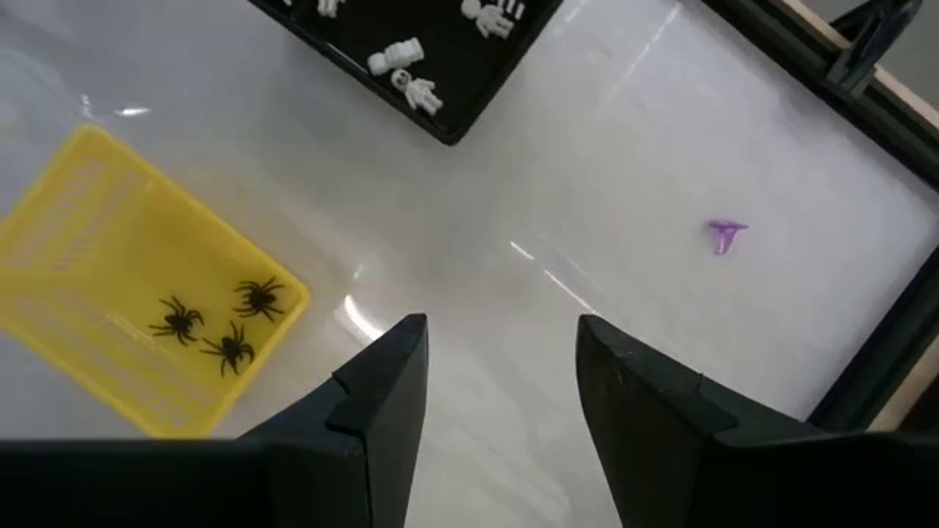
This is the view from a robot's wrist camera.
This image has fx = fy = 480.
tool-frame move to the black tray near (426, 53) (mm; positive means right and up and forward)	-37, 74, 239
